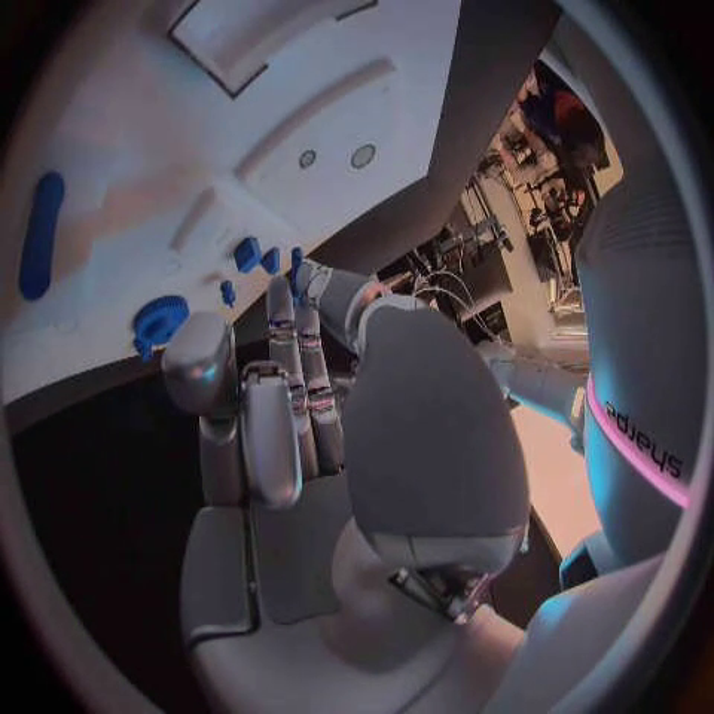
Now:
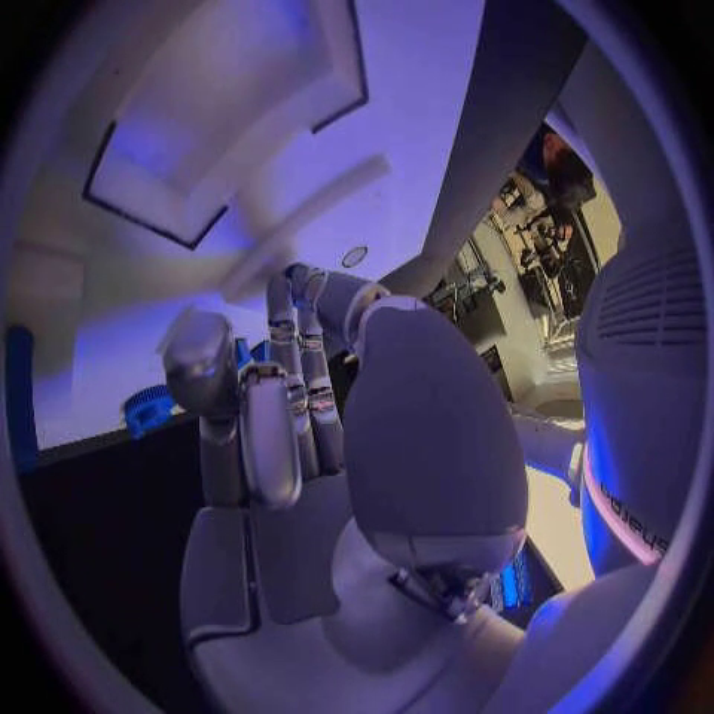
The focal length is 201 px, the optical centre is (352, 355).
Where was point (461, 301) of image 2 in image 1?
[468, 253]
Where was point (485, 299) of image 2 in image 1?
[492, 254]
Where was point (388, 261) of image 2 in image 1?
[395, 174]
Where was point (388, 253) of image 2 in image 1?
[396, 165]
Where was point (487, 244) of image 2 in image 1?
[495, 199]
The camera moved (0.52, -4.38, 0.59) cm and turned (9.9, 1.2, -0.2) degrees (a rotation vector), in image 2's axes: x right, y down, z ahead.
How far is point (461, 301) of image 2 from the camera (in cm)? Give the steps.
In image 1: (468, 253)
Lens distortion: too large to triangulate
Estimated depth ≈ 128.6 cm
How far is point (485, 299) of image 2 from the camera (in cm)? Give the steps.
In image 1: (492, 254)
Lens distortion: too large to triangulate
Estimated depth ≈ 120.0 cm
